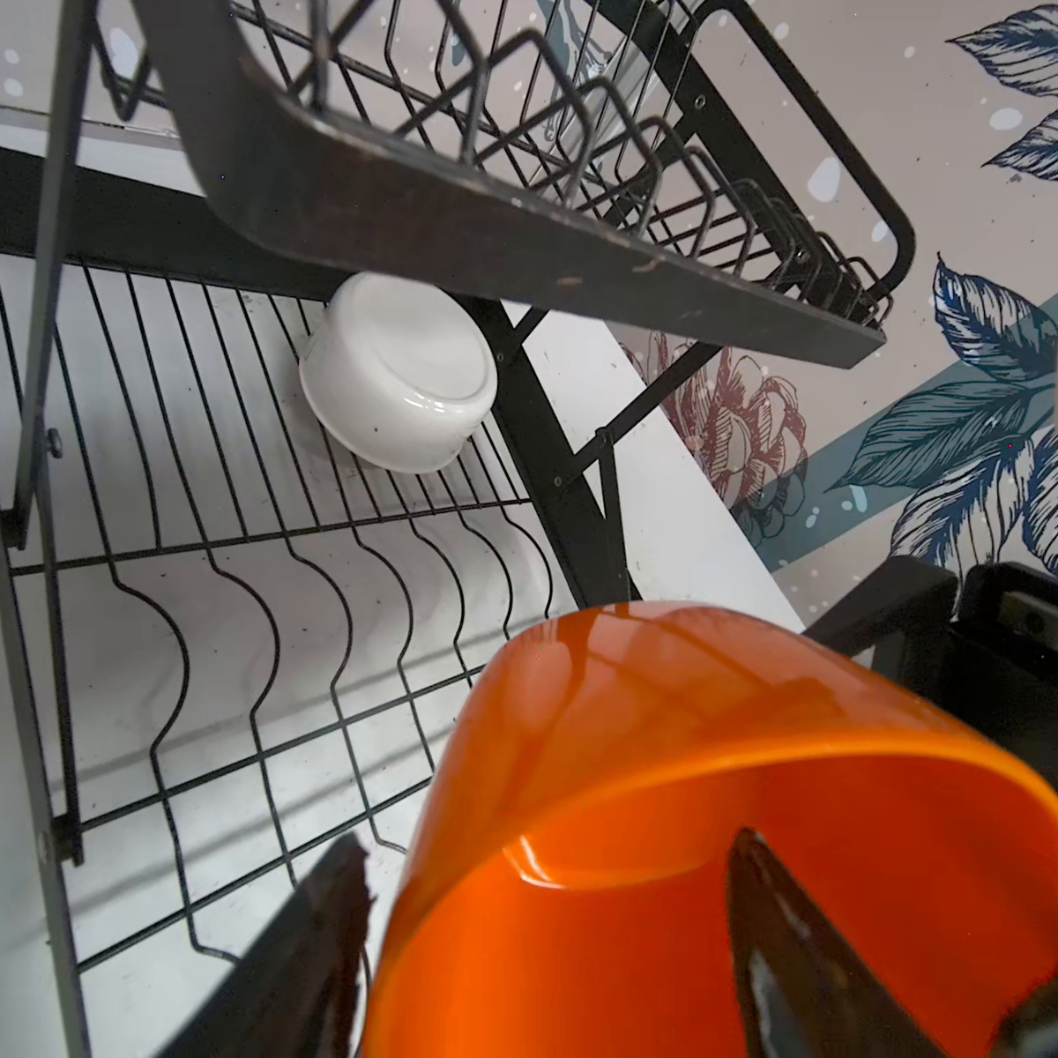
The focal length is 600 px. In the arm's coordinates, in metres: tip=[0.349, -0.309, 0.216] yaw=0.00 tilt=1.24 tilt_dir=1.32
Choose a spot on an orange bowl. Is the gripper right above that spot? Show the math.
Orange bowl: at (655, 725)
Spot straight below the gripper: (538, 859)
Offset right in the picture ~ -0.001 m
Offset up in the picture ~ 0.011 m
Picture right, in the arm's axes = (cos(yaw), sin(yaw)) = (cos(0.00), sin(0.00)) = (1.000, 0.000)
Picture up, in the arm's axes = (-sin(yaw), cos(yaw)) = (0.000, 1.000)
Move = offset right * picture right + offset up * picture up = -0.001 * (1.000, 0.000) + 0.011 * (0.000, 1.000) = (-0.001, 0.011) m
New position = tip + move = (0.349, -0.309) + (-0.001, 0.011) = (0.348, -0.298) m
Length of the move = sqrt((-0.001)**2 + 0.011**2) = 0.011 m
Lined up (within 0.02 m)? 0.011 < 0.02, so yes
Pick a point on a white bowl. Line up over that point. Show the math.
White bowl: at (397, 368)
Spot straight below the gripper: (538, 859)
Offset right in the picture ~ -0.007 m
Offset up in the picture ~ 0.233 m
Picture right, in the arm's axes = (cos(yaw), sin(yaw)) = (cos(0.00), sin(0.00)) = (1.000, 0.000)
Picture up, in the arm's axes = (-sin(yaw), cos(yaw)) = (0.000, 1.000)
Move = offset right * picture right + offset up * picture up = -0.007 * (1.000, 0.000) + 0.233 * (0.000, 1.000) = (-0.007, 0.233) m
New position = tip + move = (0.349, -0.309) + (-0.007, 0.233) = (0.342, -0.076) m
Length of the move = sqrt((-0.007)**2 + 0.233**2) = 0.233 m
Lined up already (within 0.02 m)? 0.233 >= 0.02, so no
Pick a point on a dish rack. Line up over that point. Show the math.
Dish rack: at (150, 494)
Spot straight below the gripper: (538, 859)
Offset right in the picture ~ -0.086 m
Offset up in the picture ~ 0.162 m
Picture right, in the arm's axes = (cos(yaw), sin(yaw)) = (cos(0.00), sin(0.00)) = (1.000, 0.000)
Picture up, in the arm's axes = (-sin(yaw), cos(yaw)) = (0.000, 1.000)
Move = offset right * picture right + offset up * picture up = -0.086 * (1.000, 0.000) + 0.162 * (0.000, 1.000) = (-0.086, 0.162) m
New position = tip + move = (0.349, -0.309) + (-0.086, 0.162) = (0.263, -0.147) m
Length of the move = sqrt((-0.086)**2 + 0.162**2) = 0.183 m
Lined up already (within 0.02 m)? 0.183 >= 0.02, so no
